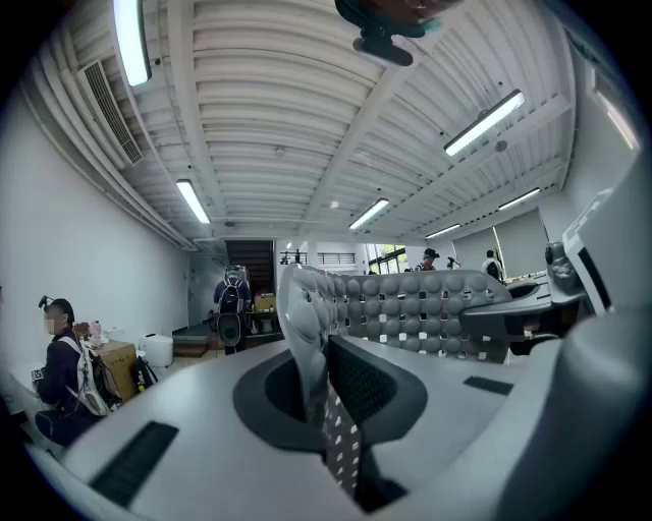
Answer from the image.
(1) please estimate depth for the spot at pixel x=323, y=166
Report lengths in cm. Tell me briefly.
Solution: Roughly 202 centimeters.
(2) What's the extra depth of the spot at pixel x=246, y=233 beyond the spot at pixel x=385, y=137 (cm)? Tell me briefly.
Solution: Around 193 centimeters, I think.
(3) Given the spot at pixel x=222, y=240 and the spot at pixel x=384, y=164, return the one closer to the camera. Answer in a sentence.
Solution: The spot at pixel x=384, y=164 is the nearer one.
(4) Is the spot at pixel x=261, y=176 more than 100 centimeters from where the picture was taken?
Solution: Yes.
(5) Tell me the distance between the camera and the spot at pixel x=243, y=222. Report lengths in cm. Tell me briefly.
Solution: 331 centimeters.
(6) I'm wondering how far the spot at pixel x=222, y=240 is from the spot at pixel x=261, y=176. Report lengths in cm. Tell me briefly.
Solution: Approximately 243 centimeters.
